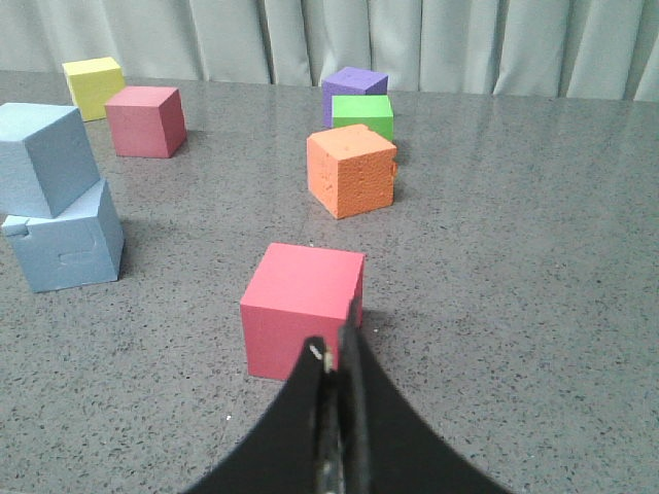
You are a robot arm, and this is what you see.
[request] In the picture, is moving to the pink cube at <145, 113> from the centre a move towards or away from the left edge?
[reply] towards
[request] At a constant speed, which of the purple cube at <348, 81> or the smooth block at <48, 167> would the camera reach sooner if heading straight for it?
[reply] the smooth block
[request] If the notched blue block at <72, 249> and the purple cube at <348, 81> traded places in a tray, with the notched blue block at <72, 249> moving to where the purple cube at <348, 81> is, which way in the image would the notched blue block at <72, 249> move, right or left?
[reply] right
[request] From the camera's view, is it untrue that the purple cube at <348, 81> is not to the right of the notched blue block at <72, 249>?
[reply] yes
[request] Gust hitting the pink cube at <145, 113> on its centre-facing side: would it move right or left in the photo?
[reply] left
